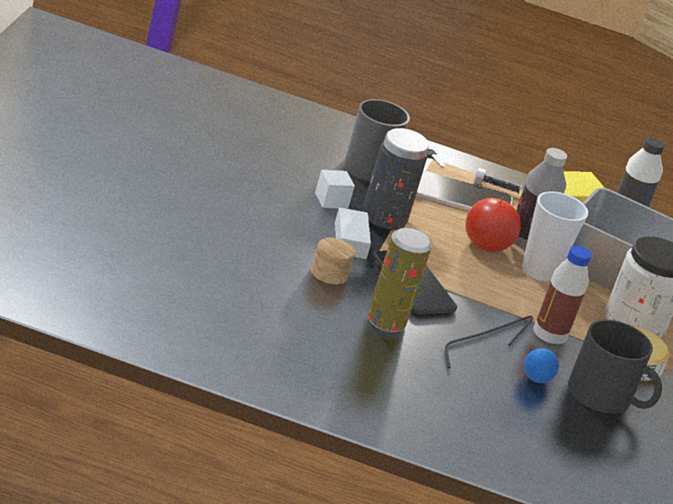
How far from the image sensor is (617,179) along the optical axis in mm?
4640

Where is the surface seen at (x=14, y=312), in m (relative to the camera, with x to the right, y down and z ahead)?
(-0.390, 0.074, 2.183)

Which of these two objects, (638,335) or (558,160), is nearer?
(638,335)

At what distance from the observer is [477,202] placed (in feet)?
8.763

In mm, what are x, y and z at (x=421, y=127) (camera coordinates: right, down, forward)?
(219, -321, 4621)

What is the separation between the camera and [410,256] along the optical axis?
7.467ft

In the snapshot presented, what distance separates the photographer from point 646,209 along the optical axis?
263.1 centimetres

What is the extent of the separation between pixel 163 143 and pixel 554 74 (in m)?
2.647

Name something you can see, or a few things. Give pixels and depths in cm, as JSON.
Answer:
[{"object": "cup", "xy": [552, 233], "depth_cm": 249.2}, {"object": "block", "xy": [334, 189], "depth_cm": 255.6}]

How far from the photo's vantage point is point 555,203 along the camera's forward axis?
8.337 ft

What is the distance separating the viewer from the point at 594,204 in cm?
265.6

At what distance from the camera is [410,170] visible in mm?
2501

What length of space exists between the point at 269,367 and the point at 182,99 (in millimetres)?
660

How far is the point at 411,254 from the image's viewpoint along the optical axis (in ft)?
7.462

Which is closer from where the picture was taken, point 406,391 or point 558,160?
point 406,391

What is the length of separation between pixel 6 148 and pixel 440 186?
2.108ft

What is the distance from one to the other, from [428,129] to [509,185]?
190.8cm

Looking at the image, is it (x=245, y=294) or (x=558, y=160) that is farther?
(x=558, y=160)
